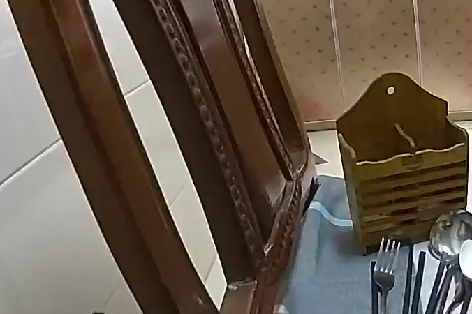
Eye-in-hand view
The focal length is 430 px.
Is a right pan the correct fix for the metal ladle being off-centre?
yes
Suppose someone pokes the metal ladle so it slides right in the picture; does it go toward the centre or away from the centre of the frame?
away from the centre
